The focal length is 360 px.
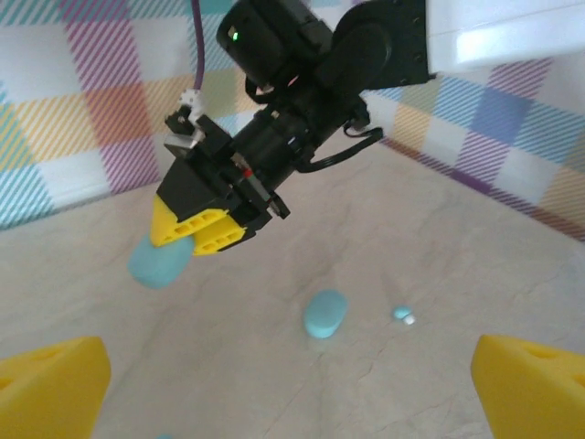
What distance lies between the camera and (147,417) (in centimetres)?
32.9

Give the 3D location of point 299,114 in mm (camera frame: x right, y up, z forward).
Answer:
(10, 85, 289)

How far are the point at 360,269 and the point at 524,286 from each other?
22.8cm

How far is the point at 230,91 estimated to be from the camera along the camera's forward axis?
67.4cm

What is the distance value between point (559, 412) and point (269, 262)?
442mm

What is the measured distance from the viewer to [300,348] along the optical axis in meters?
0.395

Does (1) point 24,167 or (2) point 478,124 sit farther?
(2) point 478,124

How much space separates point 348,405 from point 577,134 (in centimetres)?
59.5

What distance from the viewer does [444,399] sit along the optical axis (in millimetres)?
360

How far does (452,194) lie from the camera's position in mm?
670

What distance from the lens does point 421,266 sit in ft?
1.679

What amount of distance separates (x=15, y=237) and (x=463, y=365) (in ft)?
1.987

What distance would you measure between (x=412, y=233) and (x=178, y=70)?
464 mm

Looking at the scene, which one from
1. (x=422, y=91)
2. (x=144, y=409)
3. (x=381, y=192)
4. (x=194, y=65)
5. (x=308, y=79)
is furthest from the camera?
(x=422, y=91)

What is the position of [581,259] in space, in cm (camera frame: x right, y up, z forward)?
(45.4, -5.9, 54.7)

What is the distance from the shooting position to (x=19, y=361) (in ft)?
0.250

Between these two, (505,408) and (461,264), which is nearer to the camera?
(505,408)

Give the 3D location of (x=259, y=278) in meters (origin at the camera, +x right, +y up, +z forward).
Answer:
(-0.037, -0.076, 0.473)

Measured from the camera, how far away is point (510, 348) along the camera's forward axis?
0.256 feet

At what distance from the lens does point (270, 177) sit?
0.290 metres

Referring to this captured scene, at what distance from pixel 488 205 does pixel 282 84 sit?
20.44 inches

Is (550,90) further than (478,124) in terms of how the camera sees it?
No

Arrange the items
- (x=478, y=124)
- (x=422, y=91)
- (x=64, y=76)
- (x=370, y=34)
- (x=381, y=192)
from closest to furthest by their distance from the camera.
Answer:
(x=370, y=34)
(x=64, y=76)
(x=381, y=192)
(x=478, y=124)
(x=422, y=91)
